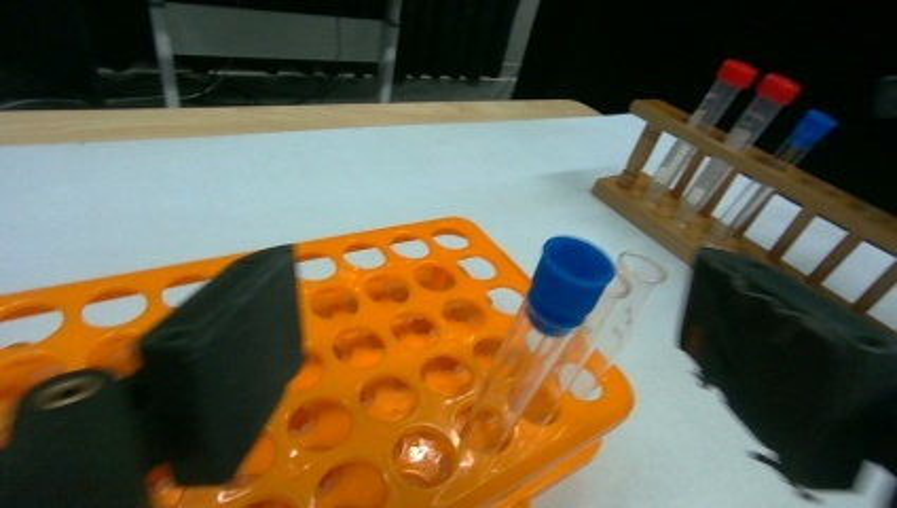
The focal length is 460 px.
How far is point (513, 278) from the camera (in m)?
0.207
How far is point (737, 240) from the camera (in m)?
0.361
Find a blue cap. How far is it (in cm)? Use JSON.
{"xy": [574, 269], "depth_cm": 10.3}
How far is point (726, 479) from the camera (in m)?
0.206
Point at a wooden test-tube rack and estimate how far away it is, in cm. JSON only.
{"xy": [824, 202], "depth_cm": 27.0}
